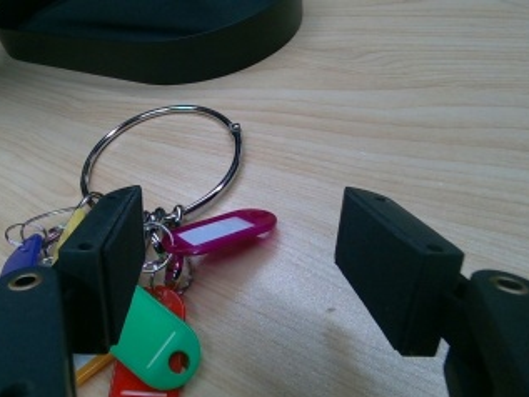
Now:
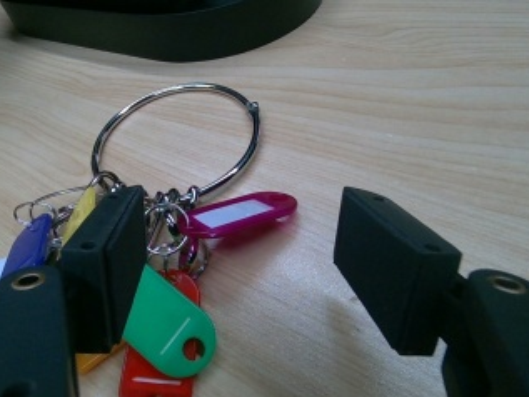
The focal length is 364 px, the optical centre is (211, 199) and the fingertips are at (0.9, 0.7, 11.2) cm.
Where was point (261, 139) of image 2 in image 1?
[243, 159]
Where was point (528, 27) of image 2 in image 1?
[488, 50]
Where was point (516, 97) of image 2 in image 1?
[478, 116]
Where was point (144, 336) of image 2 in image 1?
[131, 350]
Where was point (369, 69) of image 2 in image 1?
[344, 90]
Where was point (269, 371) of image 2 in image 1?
[251, 381]
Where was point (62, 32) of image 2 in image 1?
[52, 56]
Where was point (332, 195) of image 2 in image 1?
[311, 212]
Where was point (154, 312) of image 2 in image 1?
[140, 327]
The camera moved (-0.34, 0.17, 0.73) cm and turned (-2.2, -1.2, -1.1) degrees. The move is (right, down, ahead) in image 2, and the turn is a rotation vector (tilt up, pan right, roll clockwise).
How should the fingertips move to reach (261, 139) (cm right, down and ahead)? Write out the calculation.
Same point in image 1: (243, 159)
Lens distortion: small
Corrected for the turn = (243, 159) rotated by (2.2, 1.2, 1.1) degrees = (252, 145)
Parallax in x = 252 - 261 = -9 px, too small to triangulate
Estimated depth ~ 16.9 cm
Right of the camera = (x - centre x) * depth / focal length = (261 - 211) * 16.9 / 364 = 2.3 cm
Down from the camera = (y - centre y) * depth / focal length = (139 - 199) * 16.9 / 364 = -2.8 cm
From the fingertips = (right, down, depth) - fingertips = (2.3, -2.8, 16.9) - (0.9, 0.7, 11.2) = (1.4, -3.5, 5.7) cm
If I closed now, would that point be between the fingertips? no
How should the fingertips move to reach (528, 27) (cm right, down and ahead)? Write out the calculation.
Same point in image 1: (488, 50)
Lens distortion: small
Corrected for the turn = (488, 50) rotated by (2.2, 1.2, 1.1) degrees = (508, 36)
Parallax in x = 508 - 528 = -20 px
Pixels from centre = 508 - 211 = 297 px
Depth = (focal length * move right - pixels from centre * move ahead) / parallax = (364 * (-0.34) - 297 * 0.73) / (-20) = (-123.76 - 216.81) / (-20) = -340.57 / (-20) = 17.0 cm
Right of the camera ~ 14.9 cm
Down from the camera ~ -8.2 cm
From the fingertips = (right, down, depth) - fingertips = (14.9, -8.2, 17.0) - (0.9, 0.7, 11.2) = (14.0, -8.9, 5.8) cm
If I closed now, would that point be between the fingertips? no
